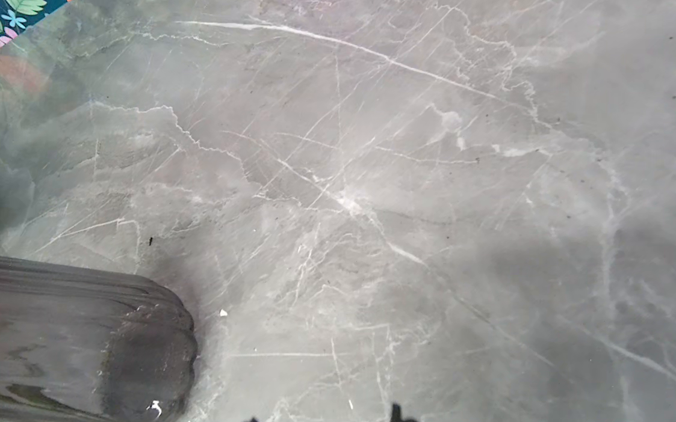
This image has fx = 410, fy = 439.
**Question:** Distance of the point at (x=17, y=192) from the lens (meters)?
**Answer:** 0.436 m

**Question:** Looking at this photo, what's the depth of the point at (x=187, y=106) (meters)?
**Answer:** 0.355 m

**Question:** Depth to the point at (x=573, y=172), please. Answer in meters.
**Answer:** 0.198 m

**Question:** What depth would a depth sensor at the camera report for the point at (x=29, y=211) (meters)?
**Answer:** 0.412 m

